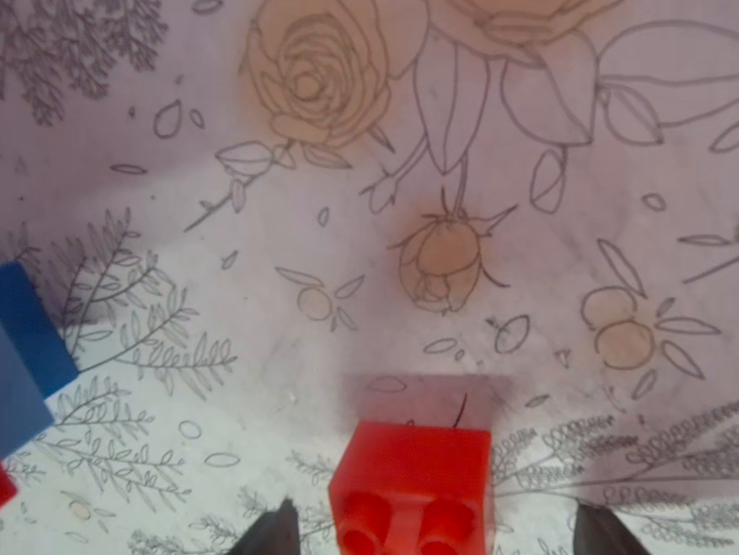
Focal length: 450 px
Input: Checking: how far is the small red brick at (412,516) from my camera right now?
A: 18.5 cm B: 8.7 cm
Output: B
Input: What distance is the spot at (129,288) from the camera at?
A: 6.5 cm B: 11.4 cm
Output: B
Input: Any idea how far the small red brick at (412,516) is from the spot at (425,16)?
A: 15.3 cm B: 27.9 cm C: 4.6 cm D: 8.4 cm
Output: D
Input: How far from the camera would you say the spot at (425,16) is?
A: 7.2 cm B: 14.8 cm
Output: A
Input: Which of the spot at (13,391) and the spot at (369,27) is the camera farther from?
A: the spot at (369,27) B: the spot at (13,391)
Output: B
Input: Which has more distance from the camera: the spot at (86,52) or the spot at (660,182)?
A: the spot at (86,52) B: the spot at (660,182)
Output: A
